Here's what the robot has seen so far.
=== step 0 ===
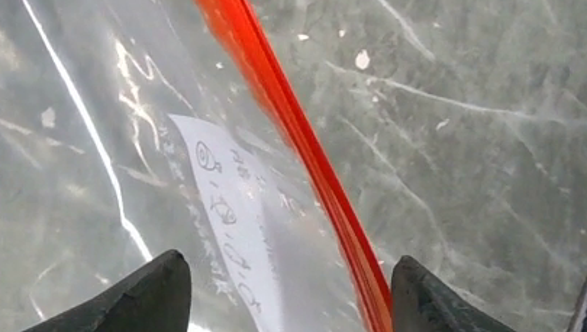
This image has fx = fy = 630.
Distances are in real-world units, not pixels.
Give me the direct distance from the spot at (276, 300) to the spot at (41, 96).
Approximately 13.8 centimetres
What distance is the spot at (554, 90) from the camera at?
Approximately 28.9 centimetres
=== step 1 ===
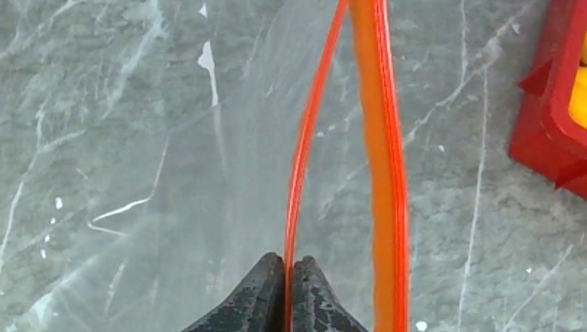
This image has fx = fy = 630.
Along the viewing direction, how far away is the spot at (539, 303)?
Approximately 43.6 centimetres
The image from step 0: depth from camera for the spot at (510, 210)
Approximately 28.5 centimetres
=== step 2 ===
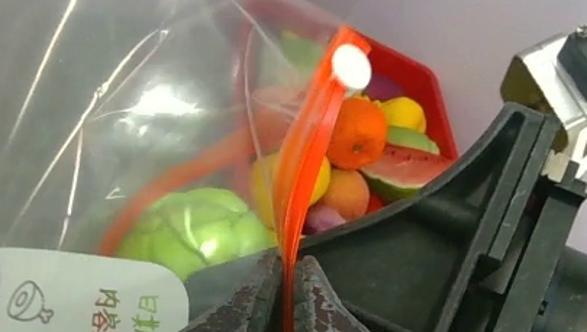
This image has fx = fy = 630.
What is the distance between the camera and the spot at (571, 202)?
Approximately 18.7 centimetres
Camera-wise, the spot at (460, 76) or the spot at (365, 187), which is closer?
The spot at (365, 187)
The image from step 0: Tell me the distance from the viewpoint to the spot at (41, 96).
Approximately 28.1 centimetres
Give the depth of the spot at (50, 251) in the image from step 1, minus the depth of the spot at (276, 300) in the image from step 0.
7.9 centimetres
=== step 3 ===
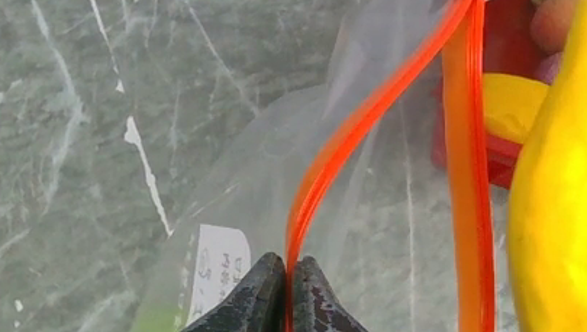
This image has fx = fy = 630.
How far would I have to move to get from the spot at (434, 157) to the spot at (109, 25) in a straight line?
Approximately 27.1 centimetres
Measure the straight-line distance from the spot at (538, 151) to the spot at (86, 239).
Approximately 33.2 centimetres
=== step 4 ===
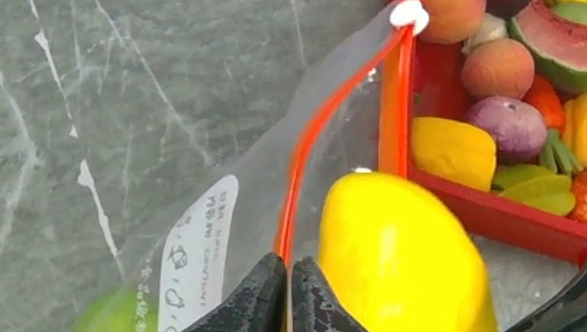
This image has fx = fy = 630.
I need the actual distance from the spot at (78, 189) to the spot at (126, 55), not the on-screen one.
Approximately 12.5 centimetres
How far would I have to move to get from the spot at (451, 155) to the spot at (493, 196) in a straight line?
Approximately 4.7 centimetres
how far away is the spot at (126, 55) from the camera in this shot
Approximately 51.9 centimetres
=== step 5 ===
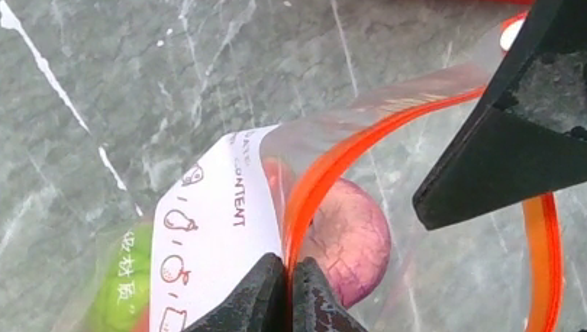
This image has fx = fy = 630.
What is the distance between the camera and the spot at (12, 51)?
Approximately 38.7 centimetres
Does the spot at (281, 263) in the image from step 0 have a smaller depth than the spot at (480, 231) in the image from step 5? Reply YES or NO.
YES
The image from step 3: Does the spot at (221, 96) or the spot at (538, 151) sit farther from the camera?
The spot at (221, 96)
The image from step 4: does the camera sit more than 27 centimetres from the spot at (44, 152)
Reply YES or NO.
YES
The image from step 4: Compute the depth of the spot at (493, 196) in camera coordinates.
Approximately 48.4 centimetres
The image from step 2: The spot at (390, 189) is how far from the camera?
Approximately 64.9 centimetres
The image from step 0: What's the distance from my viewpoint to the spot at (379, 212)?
Approximately 28.3 centimetres
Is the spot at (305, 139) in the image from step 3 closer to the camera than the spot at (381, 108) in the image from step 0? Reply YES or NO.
NO
